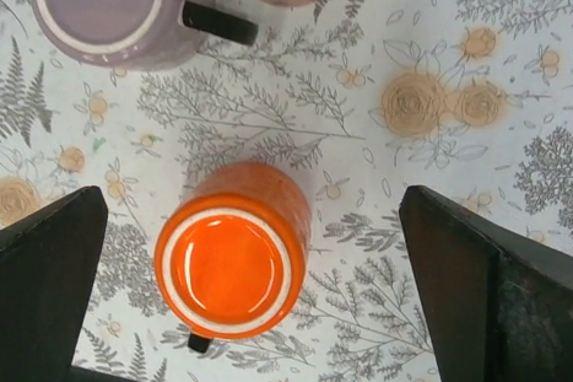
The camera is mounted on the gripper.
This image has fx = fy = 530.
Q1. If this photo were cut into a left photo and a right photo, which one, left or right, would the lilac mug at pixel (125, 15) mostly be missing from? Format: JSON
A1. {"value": "right"}

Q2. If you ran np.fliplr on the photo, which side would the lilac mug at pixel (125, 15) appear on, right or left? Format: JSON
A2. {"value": "right"}

